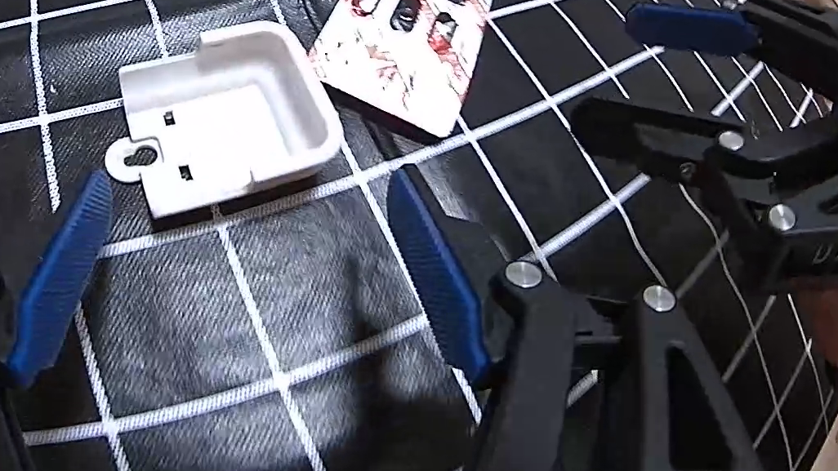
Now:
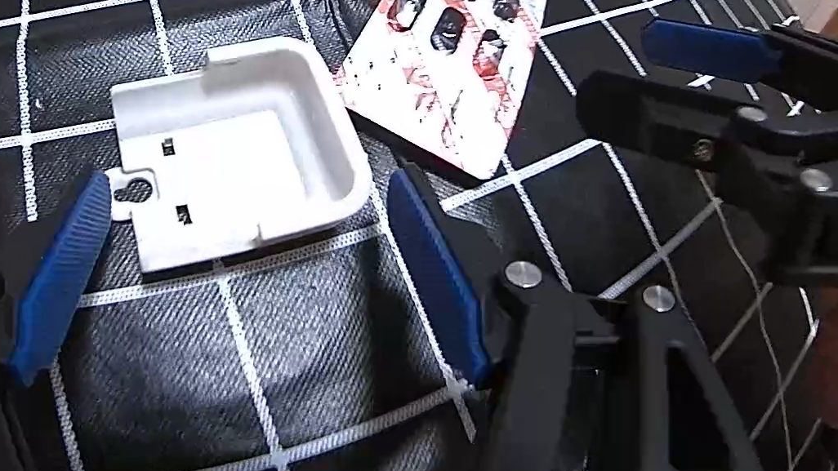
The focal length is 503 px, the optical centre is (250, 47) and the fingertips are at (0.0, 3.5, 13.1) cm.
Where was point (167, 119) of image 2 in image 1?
[167, 95]
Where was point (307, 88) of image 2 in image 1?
[286, 64]
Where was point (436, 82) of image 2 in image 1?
[396, 57]
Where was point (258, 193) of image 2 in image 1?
[248, 150]
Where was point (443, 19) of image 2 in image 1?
[401, 4]
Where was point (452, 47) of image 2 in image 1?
[409, 28]
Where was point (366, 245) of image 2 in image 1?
[343, 194]
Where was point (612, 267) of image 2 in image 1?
[568, 215]
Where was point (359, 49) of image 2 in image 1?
[328, 32]
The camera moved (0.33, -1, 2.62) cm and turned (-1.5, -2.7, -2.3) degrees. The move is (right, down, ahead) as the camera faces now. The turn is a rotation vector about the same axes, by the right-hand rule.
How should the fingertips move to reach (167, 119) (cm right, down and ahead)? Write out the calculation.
Same point in image 1: (167, 95)
Lens distortion: small
Corrected for the turn = (167, 95) rotated by (1.5, 2.7, 2.3) degrees = (190, 79)
Shift in y = 79 - 119 = -40 px
Pixels from centre = 79 - 47 = 32 px
Depth = (focal length × move down - pixels from centre × move ahead) / shift = (503 × (-1) - 32 × 2.62) / (-40) = (-503 - 83.84) / (-40) = -586.84 / (-40) = 14.7 cm
Right of the camera = (x - centre x) × depth / focal length = (167 - 250) × 14.7 / 503 = -2.4 cm
Down from the camera = (y - centre y) × depth / focal length = (119 - 47) × 14.7 / 503 = 2.1 cm
From the fingertips = (right, down, depth) - fingertips = (-2.4, 2.1, 14.7) - (0.0, 3.5, 13.1) = (-2.4, -1.4, 1.6) cm
If I closed now, would that point be between the fingertips? no
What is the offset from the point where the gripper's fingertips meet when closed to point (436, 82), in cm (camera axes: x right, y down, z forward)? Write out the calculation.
Same point in image 1: (396, 57)
Lens distortion: small
Corrected for the turn = (396, 57) rotated by (1.5, 2.7, 2.3) degrees = (422, 50)
Shift in y = 50 - 82 = -32 px
Pixels from centre = 50 - 47 = 3 px
Depth = (focal length × move down - pixels from centre × move ahead) / shift = (503 × (-1) - 3 × 2.62) / (-32) = (-503 - 7.86) / (-32) = -510.86 / (-32) = 16.0 cm
Right of the camera ≈ 6.2 cm
Down from the camera ≈ 1.2 cm
From the fingertips = (right, down, depth) - fingertips = (6.2, 1.2, 16.0) - (0.0, 3.5, 13.1) = (6.2, -2.3, 2.9) cm
If I closed now, would that point be between the fingertips? no
